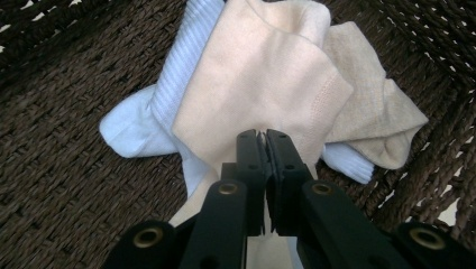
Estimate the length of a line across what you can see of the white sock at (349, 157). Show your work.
Physical span: about 1.8 cm
Opposite edges: (342, 172), (354, 149)
Apparent span = sqrt((354 - 342)^2 + (172 - 149)^2) = 26 px
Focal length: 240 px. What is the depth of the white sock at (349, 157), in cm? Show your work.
Depth = focal length * physical span / apparent span = 240 * 1.8 / 26 = 16.6 cm
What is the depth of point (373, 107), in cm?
16.4
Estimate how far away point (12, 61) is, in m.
0.15
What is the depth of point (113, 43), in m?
0.17
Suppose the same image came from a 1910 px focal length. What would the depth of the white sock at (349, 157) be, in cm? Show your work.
Depth = focal length * physical span / apparent span = 1910 * 1.8 / 26 = 132.2 cm
